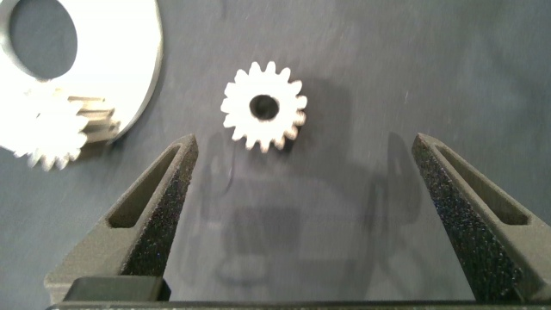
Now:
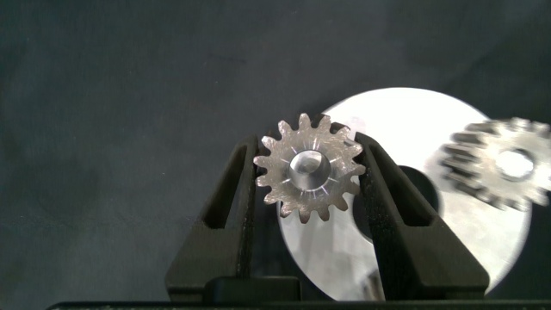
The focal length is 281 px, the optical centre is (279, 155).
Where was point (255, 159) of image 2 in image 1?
on the gripper
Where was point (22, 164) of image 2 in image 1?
out of view
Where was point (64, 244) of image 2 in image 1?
out of view
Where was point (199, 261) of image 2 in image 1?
on the gripper
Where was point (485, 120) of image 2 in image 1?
out of view
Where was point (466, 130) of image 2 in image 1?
out of view
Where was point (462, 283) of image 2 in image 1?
on the gripper
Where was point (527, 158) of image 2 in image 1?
out of view
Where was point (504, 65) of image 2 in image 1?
out of view
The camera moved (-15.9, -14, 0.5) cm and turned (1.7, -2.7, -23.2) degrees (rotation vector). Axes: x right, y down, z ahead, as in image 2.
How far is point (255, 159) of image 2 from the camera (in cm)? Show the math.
In image 1: it moves with the camera, so can't triangulate
Depth by eye ≈ 10.3 cm
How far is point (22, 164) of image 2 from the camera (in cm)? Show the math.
In image 1: out of view, so can't triangulate
Depth by eye ≈ 21.4 cm
